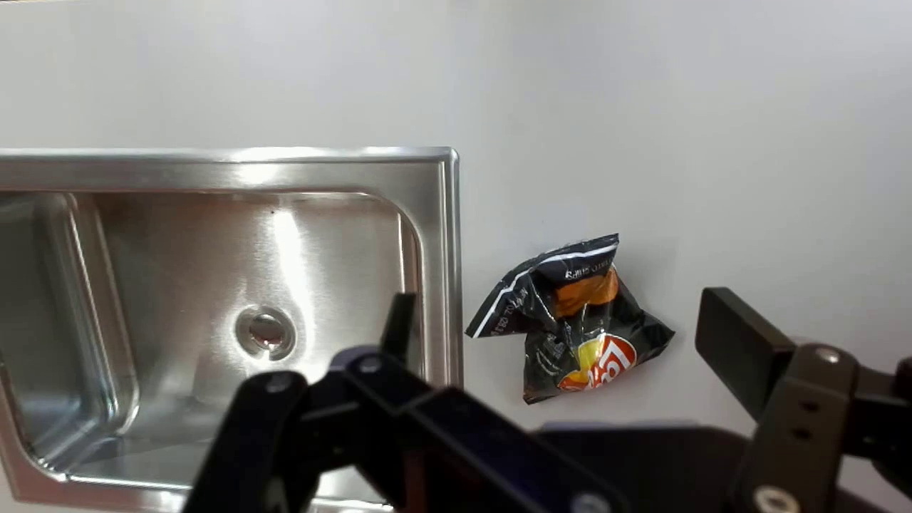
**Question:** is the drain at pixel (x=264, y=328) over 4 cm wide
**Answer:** Yes.

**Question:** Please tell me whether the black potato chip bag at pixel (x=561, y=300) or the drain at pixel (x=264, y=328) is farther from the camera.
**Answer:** The drain.

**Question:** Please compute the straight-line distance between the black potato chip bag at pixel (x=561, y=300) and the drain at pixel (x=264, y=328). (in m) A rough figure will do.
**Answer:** 0.35 m.

